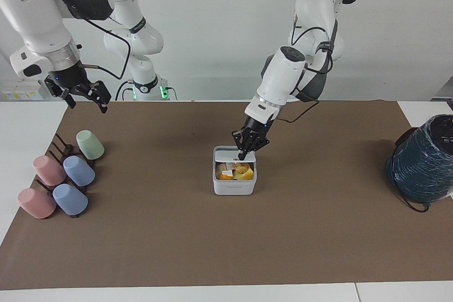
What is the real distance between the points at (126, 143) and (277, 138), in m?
0.65
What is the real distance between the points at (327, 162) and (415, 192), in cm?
30.7
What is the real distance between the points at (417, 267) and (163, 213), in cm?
85.2
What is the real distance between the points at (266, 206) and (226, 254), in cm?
22.1
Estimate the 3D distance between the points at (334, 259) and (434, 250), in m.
0.35
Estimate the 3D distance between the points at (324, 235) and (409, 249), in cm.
28.3
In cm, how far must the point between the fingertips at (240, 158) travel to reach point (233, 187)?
11.8
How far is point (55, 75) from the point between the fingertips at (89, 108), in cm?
15.5
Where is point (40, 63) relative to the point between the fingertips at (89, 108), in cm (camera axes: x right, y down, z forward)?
0.4, -6.2, -19.3
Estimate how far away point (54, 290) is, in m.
0.77
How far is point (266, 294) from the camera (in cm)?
77.2
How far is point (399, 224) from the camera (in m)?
0.91
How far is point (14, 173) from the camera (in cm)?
98.9
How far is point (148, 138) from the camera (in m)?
1.11
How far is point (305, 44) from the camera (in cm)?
113.8
